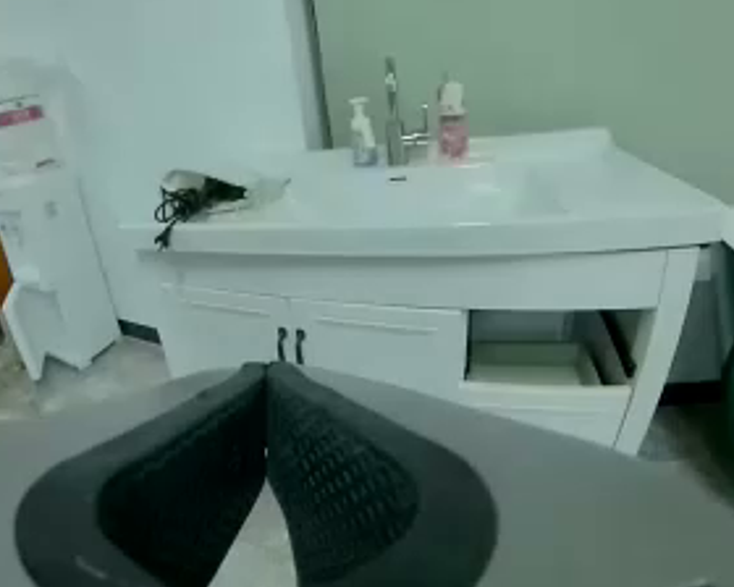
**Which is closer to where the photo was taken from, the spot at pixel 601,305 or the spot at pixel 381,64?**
spot at pixel 601,305

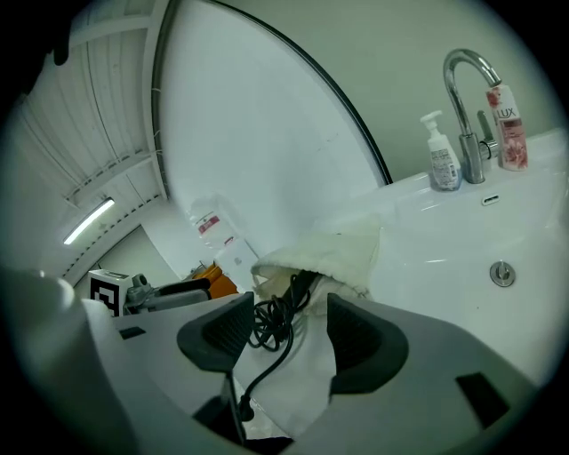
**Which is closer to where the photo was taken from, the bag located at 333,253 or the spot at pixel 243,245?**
bag located at 333,253

